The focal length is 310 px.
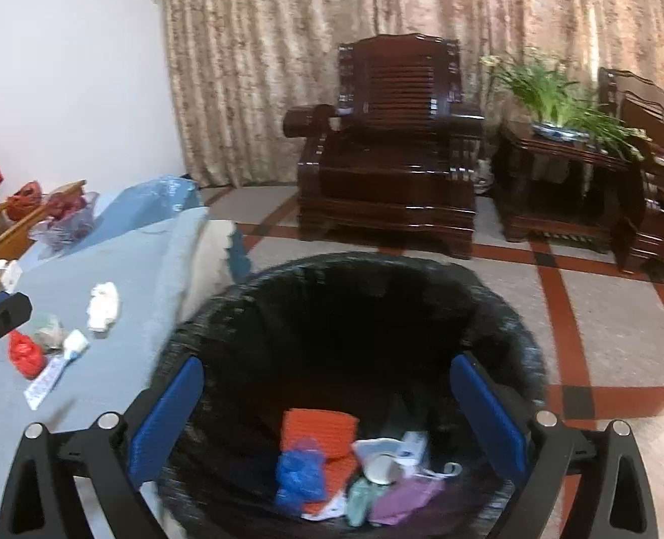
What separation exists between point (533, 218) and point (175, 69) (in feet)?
9.227

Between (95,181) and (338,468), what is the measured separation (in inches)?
88.54

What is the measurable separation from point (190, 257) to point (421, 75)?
1600mm

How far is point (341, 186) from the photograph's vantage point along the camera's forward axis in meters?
1.287

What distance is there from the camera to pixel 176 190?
39.88 inches

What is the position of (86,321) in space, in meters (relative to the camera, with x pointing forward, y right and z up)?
(0.355, -0.373, -0.081)

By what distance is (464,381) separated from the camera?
9.5cm

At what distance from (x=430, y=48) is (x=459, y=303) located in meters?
1.668

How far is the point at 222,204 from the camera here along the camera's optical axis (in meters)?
2.101

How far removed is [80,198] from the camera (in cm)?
67.9

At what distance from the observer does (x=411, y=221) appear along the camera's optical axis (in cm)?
123.9

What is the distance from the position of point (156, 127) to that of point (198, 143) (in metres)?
0.417

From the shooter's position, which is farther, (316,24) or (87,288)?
(316,24)

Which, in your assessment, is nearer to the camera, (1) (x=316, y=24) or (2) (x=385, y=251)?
(2) (x=385, y=251)

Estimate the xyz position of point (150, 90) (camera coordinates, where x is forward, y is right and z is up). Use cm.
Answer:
(188.0, -147.7, 145.8)

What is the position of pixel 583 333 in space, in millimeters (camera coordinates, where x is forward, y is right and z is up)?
(785, 867, -222)

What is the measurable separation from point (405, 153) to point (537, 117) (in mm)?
695

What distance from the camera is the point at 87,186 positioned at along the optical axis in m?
1.559

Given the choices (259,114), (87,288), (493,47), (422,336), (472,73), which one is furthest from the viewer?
(259,114)

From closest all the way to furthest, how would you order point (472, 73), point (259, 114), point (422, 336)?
point (422, 336) < point (472, 73) < point (259, 114)

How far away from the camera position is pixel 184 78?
201.8 centimetres

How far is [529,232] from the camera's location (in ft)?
4.291

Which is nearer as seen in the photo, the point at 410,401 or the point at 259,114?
the point at 410,401
